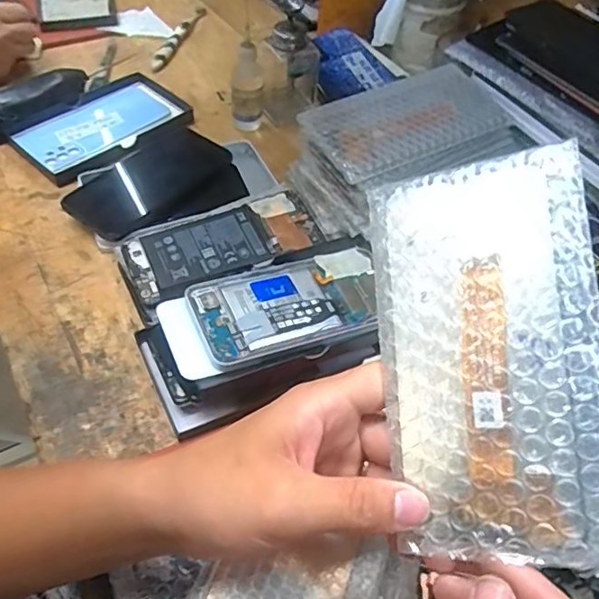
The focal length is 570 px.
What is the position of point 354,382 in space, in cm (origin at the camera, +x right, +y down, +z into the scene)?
(2.5, 3.8, 26.2)

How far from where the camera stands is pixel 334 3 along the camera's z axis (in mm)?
675

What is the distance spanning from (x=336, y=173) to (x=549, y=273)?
25.7 centimetres

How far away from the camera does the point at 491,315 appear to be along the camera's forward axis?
0.24 m

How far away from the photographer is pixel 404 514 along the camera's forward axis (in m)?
0.24

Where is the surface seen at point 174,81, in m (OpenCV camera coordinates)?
(-0.150, -0.261, 0.681)

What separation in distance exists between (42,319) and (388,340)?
0.31m

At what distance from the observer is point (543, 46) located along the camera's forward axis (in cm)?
50.1

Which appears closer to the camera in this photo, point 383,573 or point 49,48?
point 383,573

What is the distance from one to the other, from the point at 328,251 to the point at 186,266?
115 mm

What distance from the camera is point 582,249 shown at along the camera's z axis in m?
0.23

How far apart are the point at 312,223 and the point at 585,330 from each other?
0.958 feet

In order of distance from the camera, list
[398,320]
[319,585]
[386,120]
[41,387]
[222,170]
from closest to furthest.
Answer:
[398,320] → [319,585] → [41,387] → [386,120] → [222,170]

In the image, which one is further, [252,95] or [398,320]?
[252,95]

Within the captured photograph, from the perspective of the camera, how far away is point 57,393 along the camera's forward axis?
409mm

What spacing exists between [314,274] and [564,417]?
0.24 meters

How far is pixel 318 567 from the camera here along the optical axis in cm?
30.9

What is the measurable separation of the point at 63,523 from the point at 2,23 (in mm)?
572

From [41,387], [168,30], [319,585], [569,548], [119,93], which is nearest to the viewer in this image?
[569,548]

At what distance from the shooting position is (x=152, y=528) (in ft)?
0.83

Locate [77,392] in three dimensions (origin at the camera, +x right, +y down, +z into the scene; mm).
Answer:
(-163, 68, 410)

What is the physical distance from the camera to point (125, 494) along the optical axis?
0.836 feet

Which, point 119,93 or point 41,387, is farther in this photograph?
point 119,93
